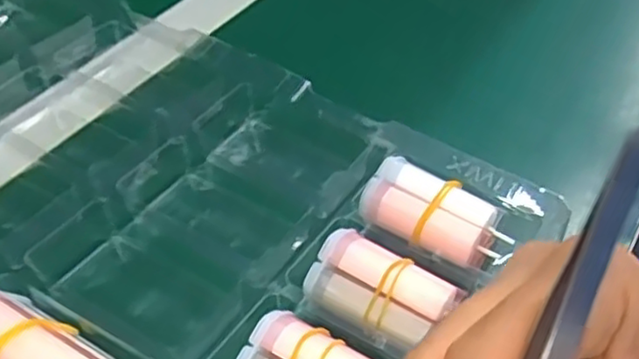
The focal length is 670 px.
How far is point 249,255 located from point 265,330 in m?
0.071

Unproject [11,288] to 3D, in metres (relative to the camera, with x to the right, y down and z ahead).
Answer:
(-0.125, 0.047, 0.293)

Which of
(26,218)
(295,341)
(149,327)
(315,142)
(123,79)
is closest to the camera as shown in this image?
(295,341)

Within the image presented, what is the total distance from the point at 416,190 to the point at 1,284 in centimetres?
18.1

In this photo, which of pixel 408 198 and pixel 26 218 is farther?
pixel 26 218

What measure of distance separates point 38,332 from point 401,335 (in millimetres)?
139

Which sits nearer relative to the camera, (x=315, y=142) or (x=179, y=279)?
(x=179, y=279)

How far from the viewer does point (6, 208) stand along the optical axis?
350 millimetres

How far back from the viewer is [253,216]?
0.346 meters

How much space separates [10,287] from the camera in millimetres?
292

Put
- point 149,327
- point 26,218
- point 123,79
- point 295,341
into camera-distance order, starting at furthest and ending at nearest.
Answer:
point 123,79 > point 26,218 > point 149,327 > point 295,341

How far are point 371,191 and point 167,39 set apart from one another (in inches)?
6.85

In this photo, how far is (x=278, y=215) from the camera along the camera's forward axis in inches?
13.67

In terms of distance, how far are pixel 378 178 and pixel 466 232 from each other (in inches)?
1.98

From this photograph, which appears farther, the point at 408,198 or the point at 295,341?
the point at 408,198

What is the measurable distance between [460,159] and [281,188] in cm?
9.5

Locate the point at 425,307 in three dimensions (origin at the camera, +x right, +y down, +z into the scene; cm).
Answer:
(4.4, 5.3, 26.9)

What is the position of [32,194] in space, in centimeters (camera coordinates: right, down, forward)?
(-14.0, 1.0, 35.7)

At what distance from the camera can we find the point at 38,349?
10.21 inches

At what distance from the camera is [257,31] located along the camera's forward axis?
1.113 meters

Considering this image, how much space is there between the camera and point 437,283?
0.907 ft

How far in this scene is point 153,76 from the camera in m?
0.426

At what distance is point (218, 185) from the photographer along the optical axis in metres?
0.361
